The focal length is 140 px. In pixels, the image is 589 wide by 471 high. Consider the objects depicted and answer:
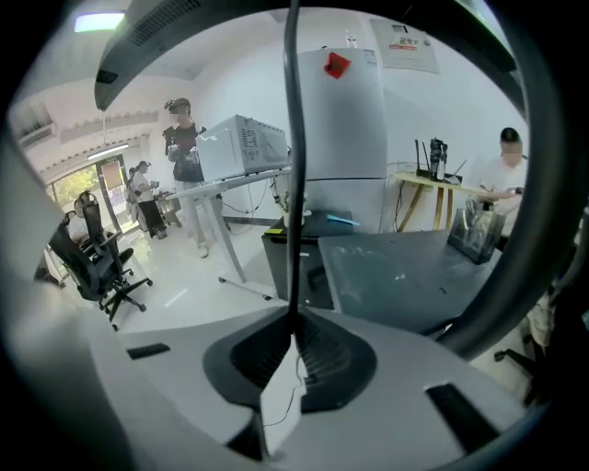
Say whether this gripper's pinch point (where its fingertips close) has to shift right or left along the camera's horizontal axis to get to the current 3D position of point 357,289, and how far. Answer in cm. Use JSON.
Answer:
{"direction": "right", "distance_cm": 9.0}

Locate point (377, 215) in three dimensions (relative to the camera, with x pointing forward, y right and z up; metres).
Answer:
(0.836, 0.556, 0.119)

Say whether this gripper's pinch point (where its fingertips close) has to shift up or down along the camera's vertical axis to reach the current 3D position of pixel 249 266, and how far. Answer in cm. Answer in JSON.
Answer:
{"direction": "down", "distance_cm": 25.6}

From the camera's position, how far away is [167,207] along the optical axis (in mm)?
2588

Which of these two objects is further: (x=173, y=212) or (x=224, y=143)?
(x=173, y=212)

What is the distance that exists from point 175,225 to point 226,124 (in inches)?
141.97

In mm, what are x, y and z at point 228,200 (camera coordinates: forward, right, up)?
(2081, -1050, 540)

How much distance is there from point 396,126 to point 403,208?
0.655m

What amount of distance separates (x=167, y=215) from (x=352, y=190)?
156.96 inches

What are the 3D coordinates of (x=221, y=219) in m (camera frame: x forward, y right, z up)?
(0.752, -0.423, 0.083)

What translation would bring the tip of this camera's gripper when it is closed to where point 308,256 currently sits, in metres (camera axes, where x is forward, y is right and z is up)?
(0.499, 0.072, -0.047)

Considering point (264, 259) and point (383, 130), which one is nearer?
point (383, 130)

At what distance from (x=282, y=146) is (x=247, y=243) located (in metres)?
1.197

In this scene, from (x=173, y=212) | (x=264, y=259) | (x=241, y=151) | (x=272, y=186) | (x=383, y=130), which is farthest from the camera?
(x=173, y=212)

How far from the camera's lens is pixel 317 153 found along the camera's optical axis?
0.758 meters

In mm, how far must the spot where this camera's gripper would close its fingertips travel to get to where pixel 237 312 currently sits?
942

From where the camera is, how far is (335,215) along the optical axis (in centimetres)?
78.0

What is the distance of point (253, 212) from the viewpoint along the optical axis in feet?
6.498

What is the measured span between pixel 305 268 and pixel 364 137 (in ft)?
2.621

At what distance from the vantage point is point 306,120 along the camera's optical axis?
2.214ft

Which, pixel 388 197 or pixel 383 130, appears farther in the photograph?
pixel 388 197

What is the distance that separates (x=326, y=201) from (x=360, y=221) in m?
0.268

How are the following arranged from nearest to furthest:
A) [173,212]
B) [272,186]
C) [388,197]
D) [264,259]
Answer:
[388,197] → [264,259] → [272,186] → [173,212]

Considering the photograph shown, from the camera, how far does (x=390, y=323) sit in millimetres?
126

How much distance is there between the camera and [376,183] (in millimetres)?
753

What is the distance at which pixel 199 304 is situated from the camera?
0.889 m

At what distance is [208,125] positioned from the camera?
1.615 m
